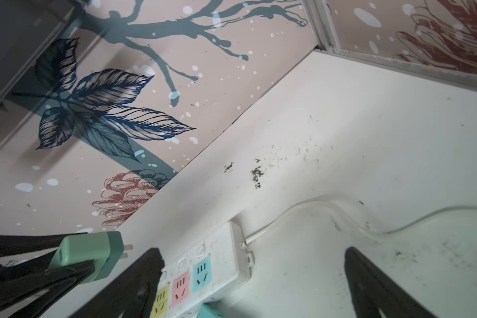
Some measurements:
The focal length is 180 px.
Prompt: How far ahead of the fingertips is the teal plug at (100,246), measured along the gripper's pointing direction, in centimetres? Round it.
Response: 6 centimetres

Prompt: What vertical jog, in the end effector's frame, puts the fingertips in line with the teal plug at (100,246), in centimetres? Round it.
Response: down by 7 centimetres

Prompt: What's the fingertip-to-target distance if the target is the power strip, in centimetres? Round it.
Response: 20 centimetres

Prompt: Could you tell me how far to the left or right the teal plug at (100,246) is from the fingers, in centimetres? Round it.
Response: left by 14 centimetres

